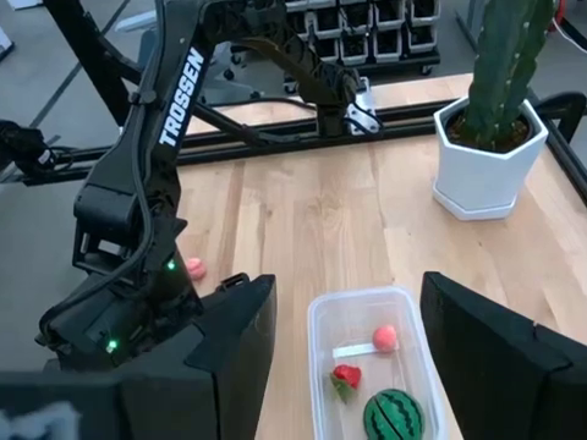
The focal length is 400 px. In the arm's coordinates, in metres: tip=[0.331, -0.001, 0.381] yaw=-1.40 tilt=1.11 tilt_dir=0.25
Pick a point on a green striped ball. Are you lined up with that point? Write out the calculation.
Green striped ball: pixel (394, 421)
Spot straight below the gripper: below the picture
Gap right in the picture ≈ 0.019 m
Gap up in the picture ≈ 0.057 m
Picture right, in the arm's axes = (cos(yaw), sin(yaw)) = (cos(-1.40), sin(-1.40)) = (0.170, -0.985)
Picture up, in the arm's axes = (-sin(yaw), cos(yaw)) = (0.985, 0.170)
Move = gap right × picture right + gap up × picture up = 0.019 × (0.170, -0.985) + 0.057 × (0.985, 0.170) = (0.059, -0.009) m
Target = tip + move = (0.331, -0.001) + (0.059, -0.009) = (0.390, -0.010) m
Length of the move = √(0.059² + (-0.009)²) = 0.060 m
Lined up (within 0.02 m)? 0.060 ≥ 0.02, so no
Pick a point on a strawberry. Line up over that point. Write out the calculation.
Strawberry: pixel (347, 374)
Spot straight below the gripper: below the picture
Gap right in the picture ≈ -0.026 m
Gap up in the picture ≈ 0.116 m
Picture right, in the arm's axes = (cos(yaw), sin(yaw)) = (cos(-1.40), sin(-1.40)) = (0.170, -0.985)
Picture up, in the arm's axes = (-sin(yaw), cos(yaw)) = (0.985, 0.170)
Move = gap right × picture right + gap up × picture up = -0.026 × (0.170, -0.985) + 0.116 × (0.985, 0.170) = (0.110, 0.045) m
Target = tip + move = (0.331, -0.001) + (0.110, 0.045) = (0.441, 0.044) m
Length of the move = √(0.110² + 0.045²) = 0.119 m
Lined up to begin with (within 0.02 m)? 0.119 ≥ 0.02, so no
